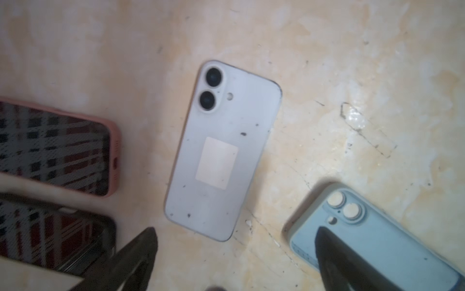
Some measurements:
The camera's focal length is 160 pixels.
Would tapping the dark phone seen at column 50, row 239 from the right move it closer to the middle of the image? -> No.
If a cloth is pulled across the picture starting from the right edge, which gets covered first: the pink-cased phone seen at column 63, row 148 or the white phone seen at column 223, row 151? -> The white phone.
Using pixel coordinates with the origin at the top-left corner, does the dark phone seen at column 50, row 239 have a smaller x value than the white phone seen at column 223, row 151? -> Yes.
